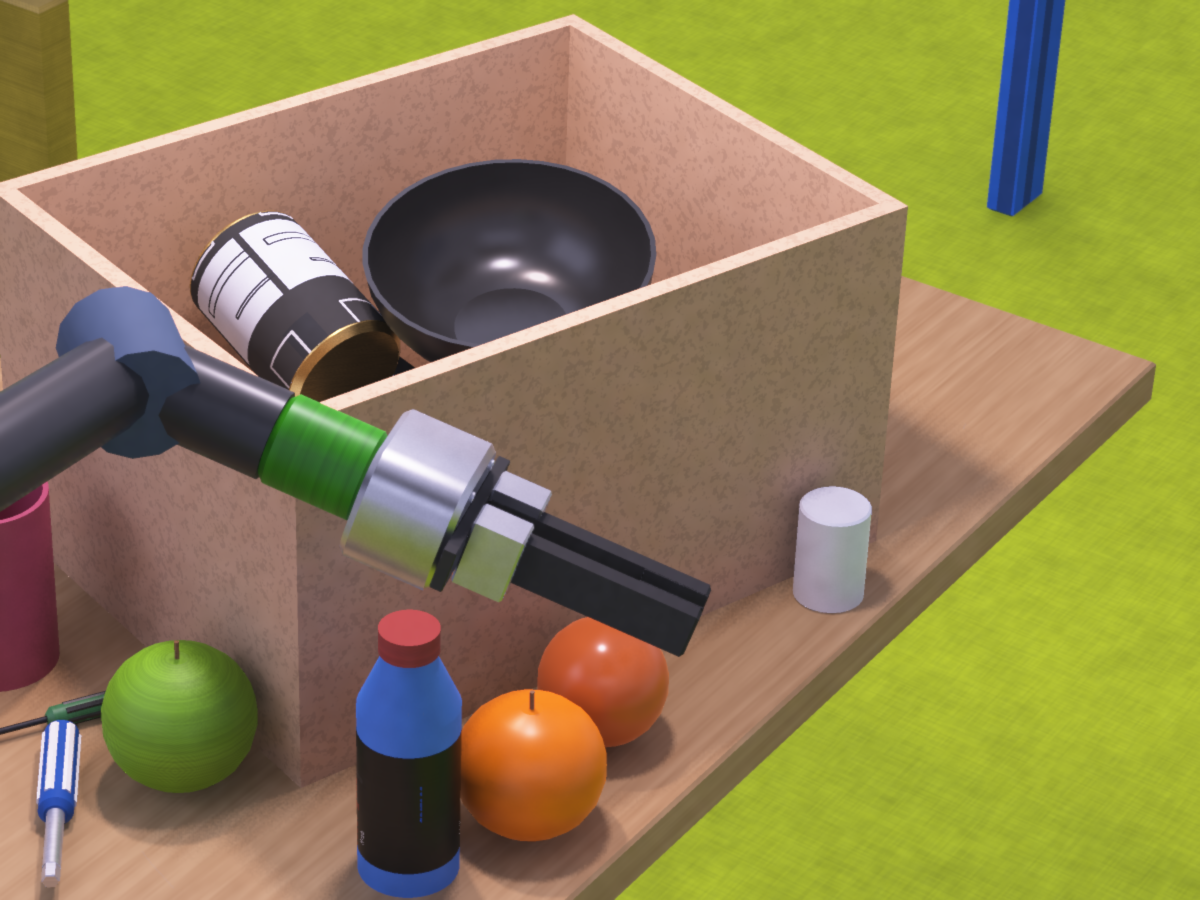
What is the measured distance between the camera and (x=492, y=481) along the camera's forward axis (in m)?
1.430

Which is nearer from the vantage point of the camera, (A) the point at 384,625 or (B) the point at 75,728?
(A) the point at 384,625

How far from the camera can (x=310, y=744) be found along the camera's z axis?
1668 millimetres

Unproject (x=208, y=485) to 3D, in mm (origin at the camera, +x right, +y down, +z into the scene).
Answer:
(-199, 18, 1655)

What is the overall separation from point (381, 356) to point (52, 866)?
356mm

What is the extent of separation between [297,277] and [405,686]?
32.3 cm

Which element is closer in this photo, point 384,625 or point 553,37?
point 384,625

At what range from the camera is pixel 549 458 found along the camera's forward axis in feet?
5.527

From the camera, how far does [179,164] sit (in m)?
1.819

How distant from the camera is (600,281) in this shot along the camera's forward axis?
6.024 feet

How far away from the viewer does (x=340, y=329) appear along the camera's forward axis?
176.2 cm

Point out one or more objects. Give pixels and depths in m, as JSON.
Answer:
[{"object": "cylinder", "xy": [831, 549], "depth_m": 1.803}, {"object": "ball", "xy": [607, 678], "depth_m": 1.673}]

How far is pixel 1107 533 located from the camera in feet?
10.733

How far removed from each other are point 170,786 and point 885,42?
2755 millimetres

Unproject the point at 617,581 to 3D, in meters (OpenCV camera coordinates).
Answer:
(0.007, 0.056, 1.393)

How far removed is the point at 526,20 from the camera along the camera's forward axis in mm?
4264

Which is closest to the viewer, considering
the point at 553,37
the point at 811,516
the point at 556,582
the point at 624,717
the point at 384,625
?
the point at 556,582

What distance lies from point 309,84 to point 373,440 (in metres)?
2.730
